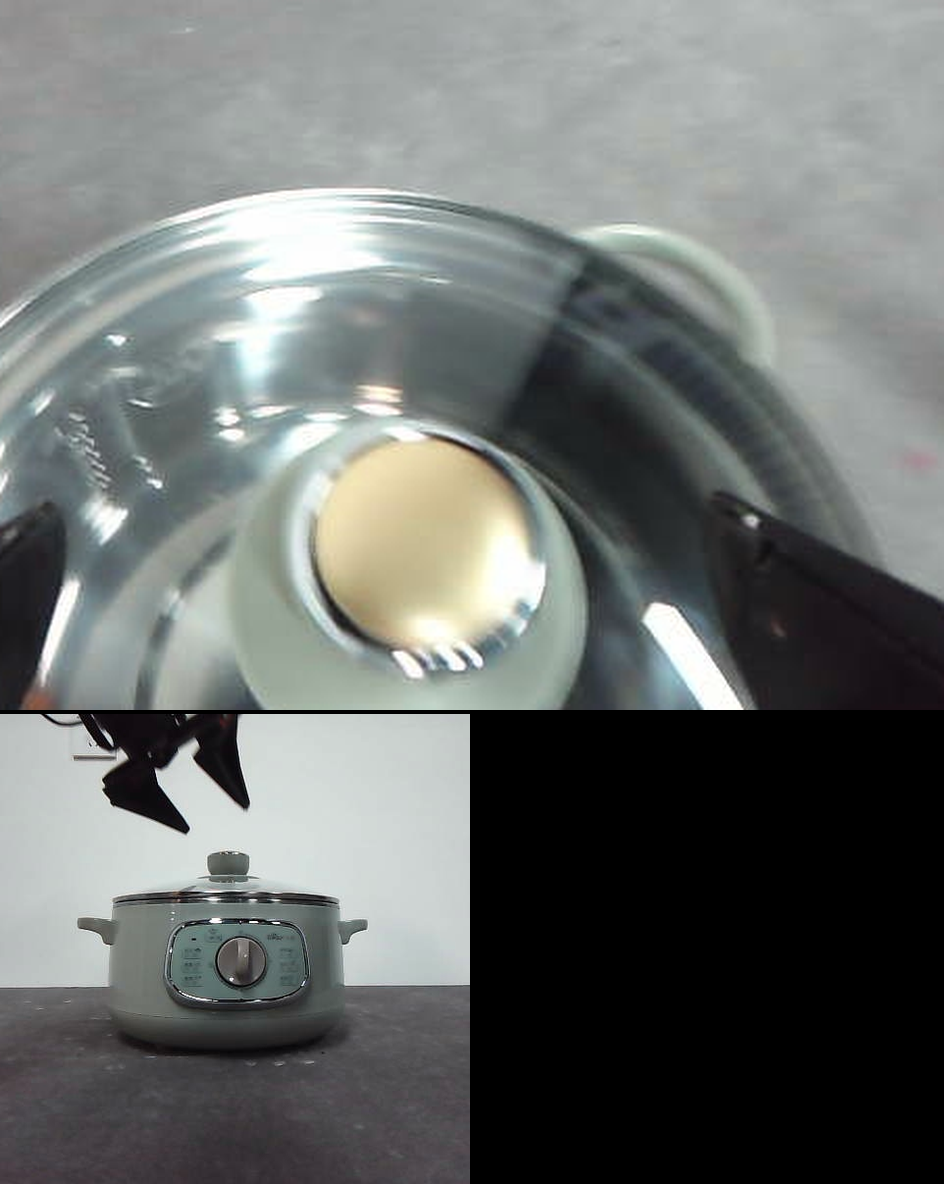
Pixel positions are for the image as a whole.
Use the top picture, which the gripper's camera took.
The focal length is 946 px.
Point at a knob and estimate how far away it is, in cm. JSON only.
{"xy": [411, 620], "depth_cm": 16.4}
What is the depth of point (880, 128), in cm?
50.3
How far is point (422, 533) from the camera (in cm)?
17.3
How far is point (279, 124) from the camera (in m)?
0.47
